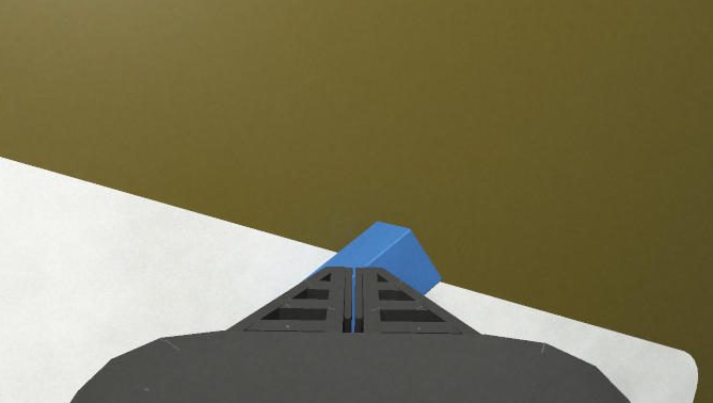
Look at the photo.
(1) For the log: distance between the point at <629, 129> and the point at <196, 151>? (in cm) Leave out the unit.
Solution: 21.1
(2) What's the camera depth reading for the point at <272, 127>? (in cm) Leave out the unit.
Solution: 19.8
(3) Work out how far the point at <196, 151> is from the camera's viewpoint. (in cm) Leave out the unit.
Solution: 18.9
